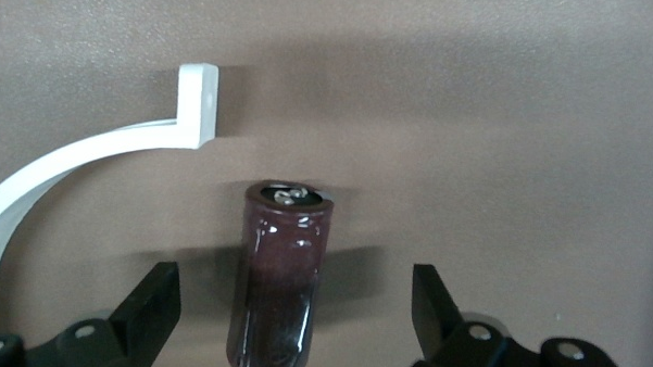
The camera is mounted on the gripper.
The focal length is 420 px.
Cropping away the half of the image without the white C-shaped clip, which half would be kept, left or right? left
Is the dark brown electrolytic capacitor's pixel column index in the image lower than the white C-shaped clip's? no
